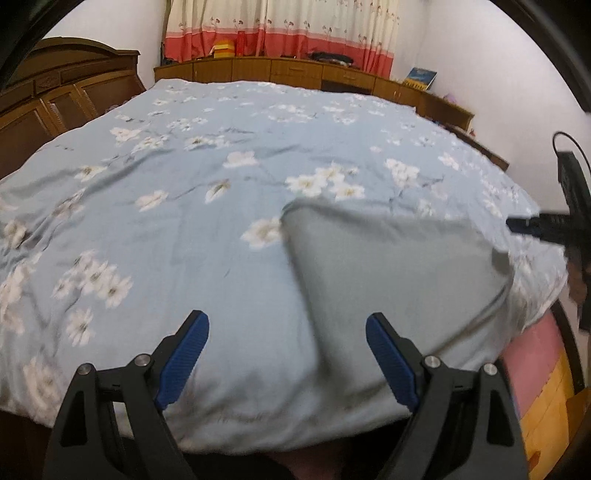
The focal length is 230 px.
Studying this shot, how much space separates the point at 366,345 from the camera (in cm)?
16.5

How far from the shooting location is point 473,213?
370 millimetres

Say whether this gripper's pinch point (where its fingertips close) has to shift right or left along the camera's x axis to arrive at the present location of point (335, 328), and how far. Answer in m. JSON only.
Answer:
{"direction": "right", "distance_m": 0.041}

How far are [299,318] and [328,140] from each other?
1.518ft

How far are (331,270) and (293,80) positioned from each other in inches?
90.00

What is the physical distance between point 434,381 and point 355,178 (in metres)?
0.380

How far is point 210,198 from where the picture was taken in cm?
29.9

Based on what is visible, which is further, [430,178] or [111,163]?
[430,178]

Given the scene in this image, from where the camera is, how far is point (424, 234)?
0.264 m

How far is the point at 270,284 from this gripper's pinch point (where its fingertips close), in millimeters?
78

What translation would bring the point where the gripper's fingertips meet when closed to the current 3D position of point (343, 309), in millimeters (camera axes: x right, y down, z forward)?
(50, 16, 59)

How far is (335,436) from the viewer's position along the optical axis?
148mm

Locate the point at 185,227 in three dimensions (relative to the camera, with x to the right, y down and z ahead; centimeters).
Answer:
(-12.1, -3.0, 25.5)

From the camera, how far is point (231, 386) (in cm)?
14.4

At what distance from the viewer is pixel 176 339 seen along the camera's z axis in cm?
8.3

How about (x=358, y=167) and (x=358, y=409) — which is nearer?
(x=358, y=409)

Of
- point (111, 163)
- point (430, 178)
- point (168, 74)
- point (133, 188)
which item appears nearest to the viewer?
point (133, 188)

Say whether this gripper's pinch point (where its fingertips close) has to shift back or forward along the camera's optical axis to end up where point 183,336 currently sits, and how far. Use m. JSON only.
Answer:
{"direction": "back", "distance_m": 0.044}

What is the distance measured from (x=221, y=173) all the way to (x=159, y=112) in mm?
570

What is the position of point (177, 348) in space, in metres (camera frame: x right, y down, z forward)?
(-0.044, 0.039, 0.078)

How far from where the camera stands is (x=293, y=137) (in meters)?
0.480

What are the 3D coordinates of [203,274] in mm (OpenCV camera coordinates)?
(-79, 22, 206)

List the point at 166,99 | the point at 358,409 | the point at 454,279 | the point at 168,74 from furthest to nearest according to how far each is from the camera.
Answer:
the point at 168,74
the point at 166,99
the point at 454,279
the point at 358,409

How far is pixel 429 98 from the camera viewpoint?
158.4 cm

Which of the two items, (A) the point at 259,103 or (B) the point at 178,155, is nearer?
(B) the point at 178,155

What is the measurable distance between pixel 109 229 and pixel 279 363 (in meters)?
0.273

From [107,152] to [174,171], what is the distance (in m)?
0.256
